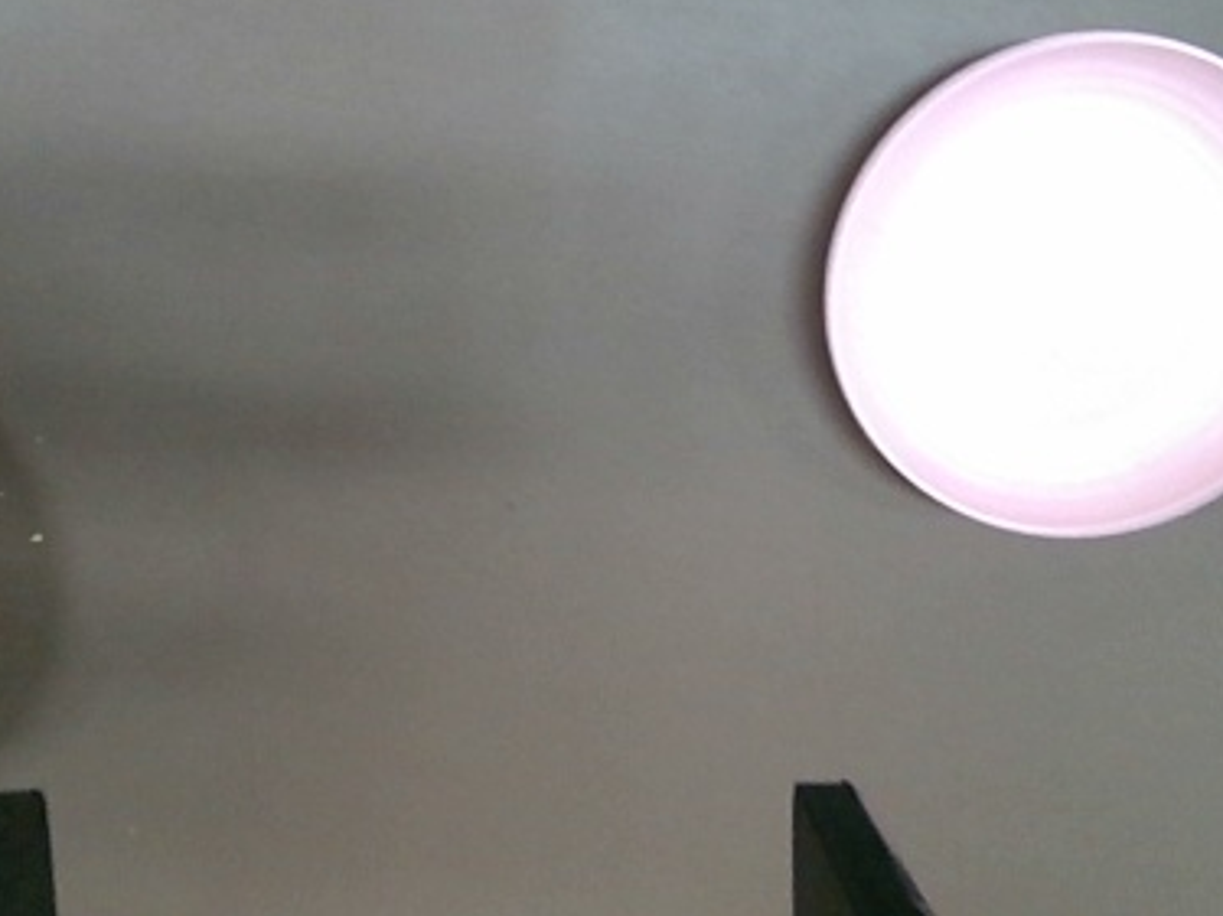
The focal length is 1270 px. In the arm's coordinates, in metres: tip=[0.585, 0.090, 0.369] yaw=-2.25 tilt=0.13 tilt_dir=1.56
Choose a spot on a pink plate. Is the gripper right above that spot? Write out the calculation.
Pink plate: at (1090, 272)
Spot straight below the gripper: (560, 319)
Gap right in the picture ≈ 0.213 m
Gap up in the picture ≈ 0.020 m
Picture right, in the arm's axes = (cos(yaw), sin(yaw)) = (cos(-2.25), sin(-2.25)) = (-0.628, -0.778)
Picture up, in the arm's axes = (-sin(yaw), cos(yaw)) = (0.778, -0.628)
Move = gap right × picture right + gap up × picture up = 0.213 × (-0.628, -0.778) + 0.020 × (0.778, -0.628) = (-0.118, -0.178) m
New position = tip + move = (0.585, 0.090) + (-0.118, -0.178) = (0.467, -0.088) m
Length of the move = √((-0.118)² + (-0.178)²) = 0.214 m
Lined up (within 0.02 m)? 0.214 ≥ 0.02, so no
